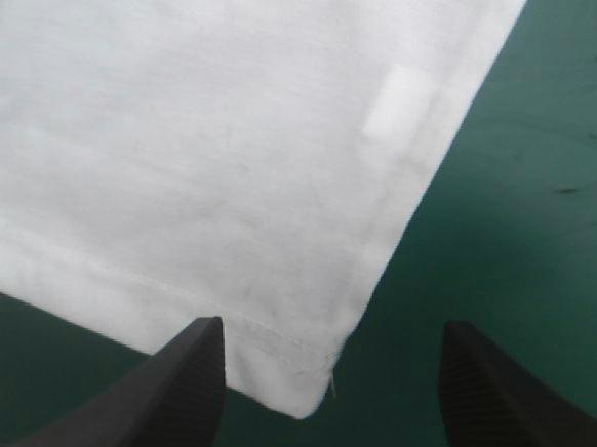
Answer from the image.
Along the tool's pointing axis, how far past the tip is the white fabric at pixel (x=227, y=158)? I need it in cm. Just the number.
3.4

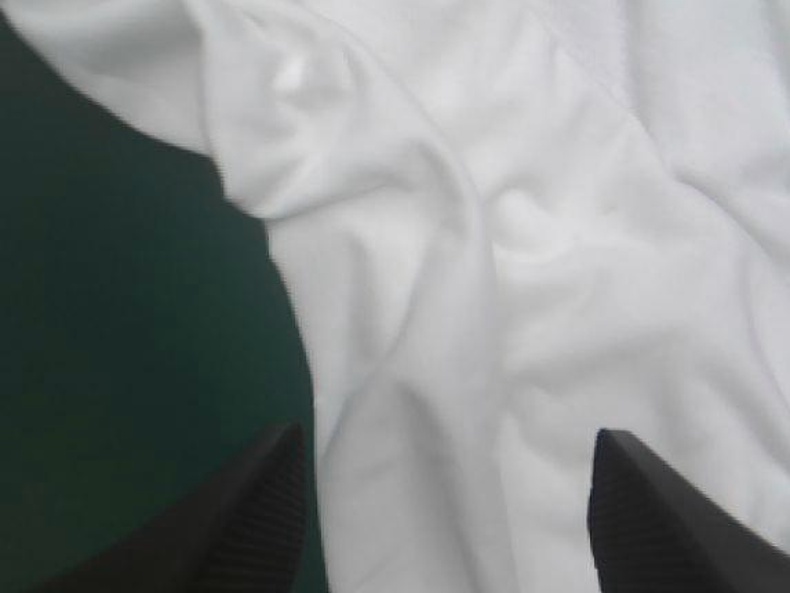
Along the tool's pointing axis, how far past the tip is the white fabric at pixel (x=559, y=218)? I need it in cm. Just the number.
13.0

